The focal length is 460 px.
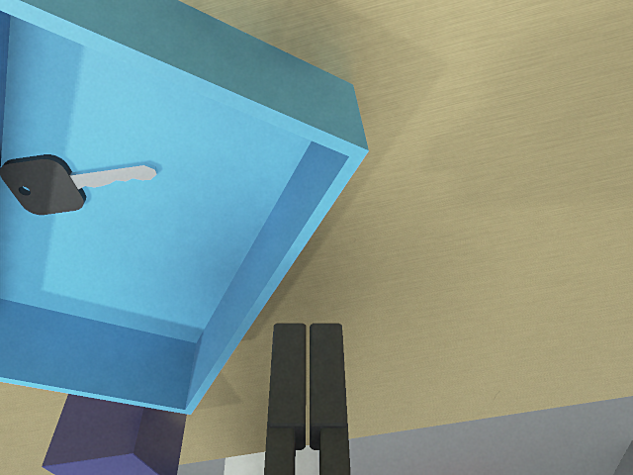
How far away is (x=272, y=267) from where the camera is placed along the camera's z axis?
0.513 ft

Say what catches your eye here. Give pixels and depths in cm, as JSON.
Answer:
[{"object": "block", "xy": [115, 439], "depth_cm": 23.0}, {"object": "key", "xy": [61, 182], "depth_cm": 16.4}, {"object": "tray", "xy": [176, 235], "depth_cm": 18.8}]

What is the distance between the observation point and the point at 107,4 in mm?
110

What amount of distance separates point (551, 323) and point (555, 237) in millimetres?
67

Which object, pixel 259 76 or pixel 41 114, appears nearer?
pixel 259 76

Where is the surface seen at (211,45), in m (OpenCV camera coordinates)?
(-0.028, -0.050, 0.121)

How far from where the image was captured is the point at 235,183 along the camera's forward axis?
0.172 meters

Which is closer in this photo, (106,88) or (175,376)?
(106,88)

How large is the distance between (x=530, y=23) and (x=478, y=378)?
8.39 inches

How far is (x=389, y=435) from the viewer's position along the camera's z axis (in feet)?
5.744

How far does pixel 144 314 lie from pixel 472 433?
1839 mm

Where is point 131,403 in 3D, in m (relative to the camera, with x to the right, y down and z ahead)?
(-0.083, 0.074, 0.207)

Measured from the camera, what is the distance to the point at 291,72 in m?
0.133

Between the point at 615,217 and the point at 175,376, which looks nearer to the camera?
the point at 615,217

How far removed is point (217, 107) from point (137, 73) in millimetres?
25

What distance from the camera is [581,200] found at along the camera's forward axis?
190 mm

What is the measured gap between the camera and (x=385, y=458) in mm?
1899

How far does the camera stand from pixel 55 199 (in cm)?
16.9
